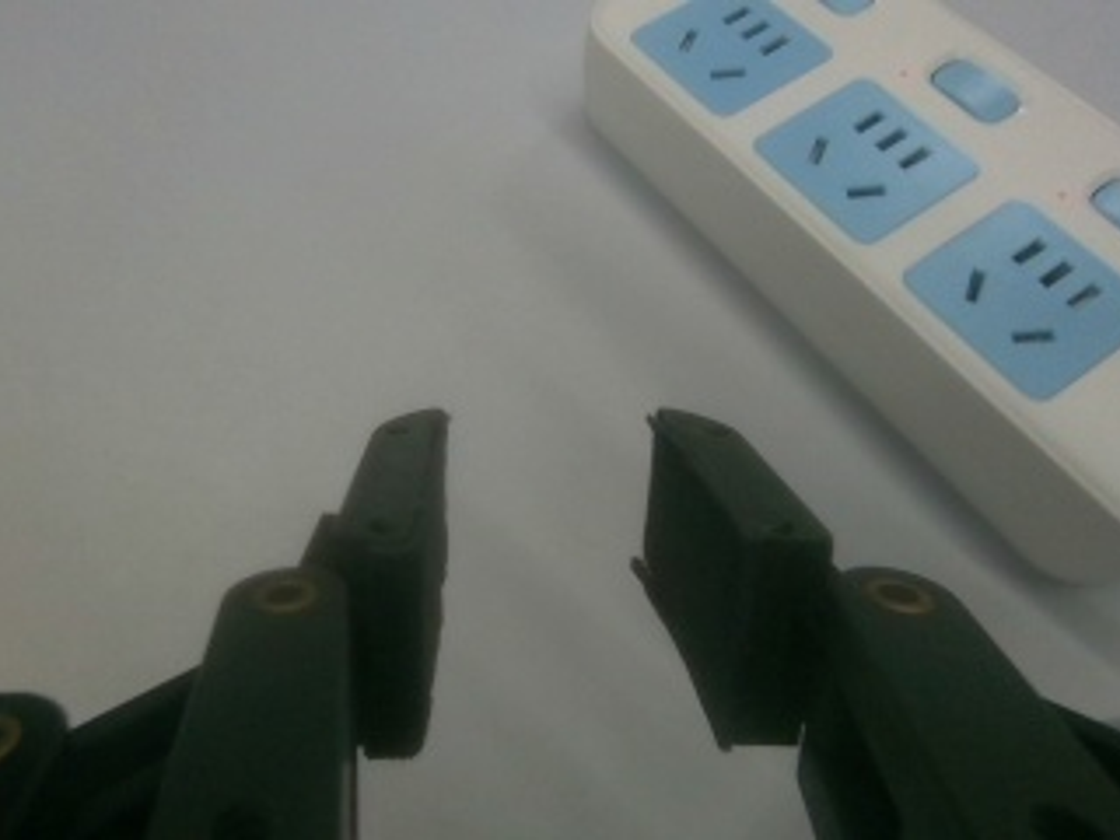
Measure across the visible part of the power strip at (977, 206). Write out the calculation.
True size: about 7.5 cm
Opposite edges: (829, 355), (1081, 102)
Size in pixels = sqrt((1081 - 829)^2 + (355 - 102)^2) = 357 px
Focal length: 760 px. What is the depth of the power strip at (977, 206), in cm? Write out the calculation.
Depth = focal length * true size / size in pixels = 760 * 7.5 / 357 = 16.0 cm
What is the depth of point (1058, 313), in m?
0.14
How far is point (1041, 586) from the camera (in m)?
0.15
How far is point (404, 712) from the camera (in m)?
0.07
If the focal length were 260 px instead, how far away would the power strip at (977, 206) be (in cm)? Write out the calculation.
Depth = focal length * true size / size in pixels = 260 * 7.5 / 357 = 5.5 cm
